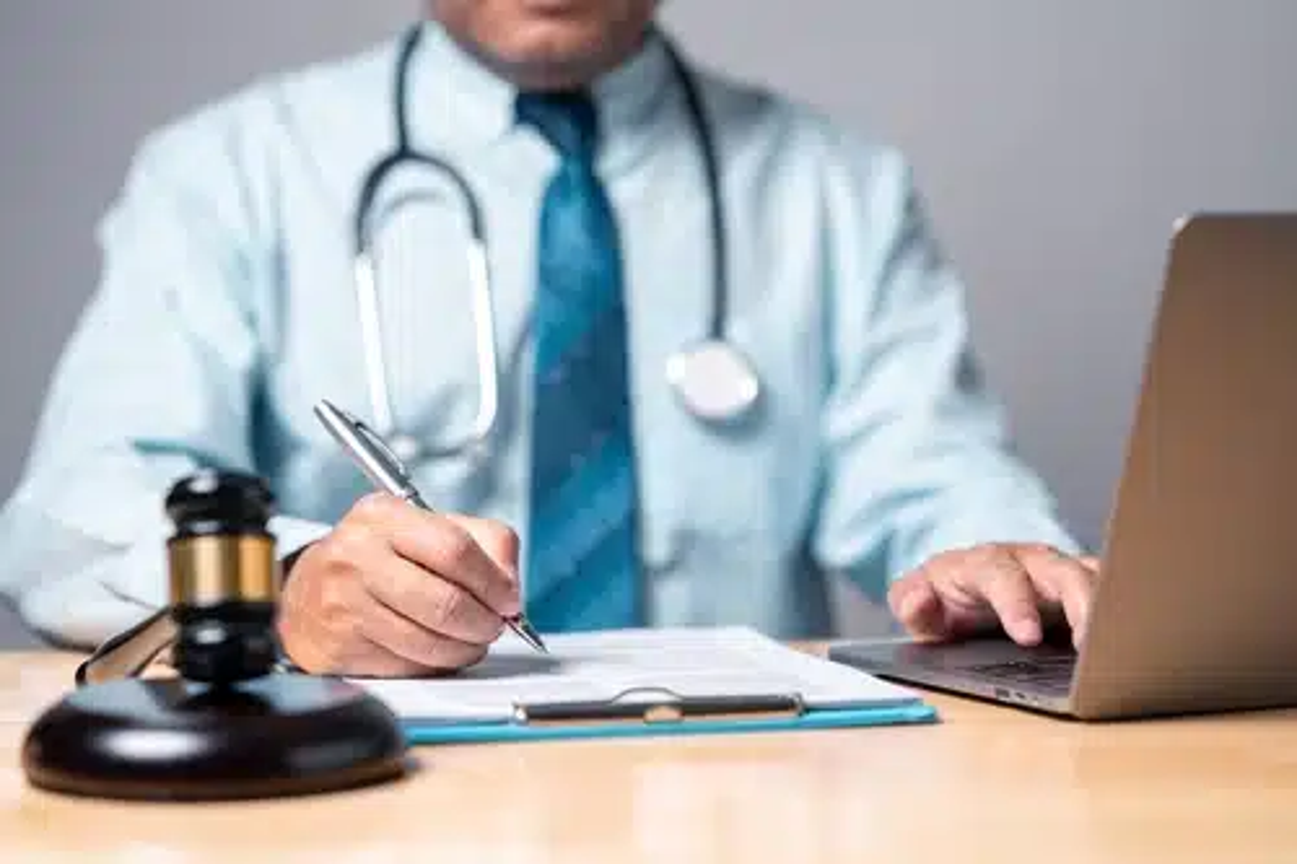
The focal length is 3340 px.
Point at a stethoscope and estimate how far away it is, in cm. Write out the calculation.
Position in the image: (686, 369)
Edges: (359, 255), (753, 369)
Apparent size = √((753 − 359)² + (369 − 255)²) = 410 px
True size ≈ 23.3 cm
Depth = focal length × true size / apparent size = 3340 × 23.3 / 410 = 189.8 cm
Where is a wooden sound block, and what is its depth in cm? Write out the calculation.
Position in the image: (214, 740)
Edges: (24, 745), (400, 735)
Apparent size = √((400 − 24)² + (745 − 735)²) = 376 px
True size ≈ 11.3 cm
Depth = focal length × true size / apparent size = 3340 × 11.3 / 376 = 100.4 cm
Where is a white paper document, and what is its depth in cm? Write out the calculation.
Position in the image: (634, 675)
Edges: (354, 681), (909, 691)
Apparent size = √((909 − 354)² + (691 − 681)²) = 555 px
True size ≈ 20.5 cm
Depth = focal length × true size / apparent size = 3340 × 20.5 / 555 = 123.4 cm
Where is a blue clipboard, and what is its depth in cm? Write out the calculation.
Position in the image: (662, 717)
Edges: (403, 727), (932, 712)
Apparent size = √((932 − 403)² + (727 − 712)²) = 529 px
True size ≈ 17.9 cm
Depth = focal length × true size / apparent size = 3340 × 17.9 / 529 = 113.0 cm
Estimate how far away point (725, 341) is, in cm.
191.0
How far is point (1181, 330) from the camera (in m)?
1.074
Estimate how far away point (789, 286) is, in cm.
195.3
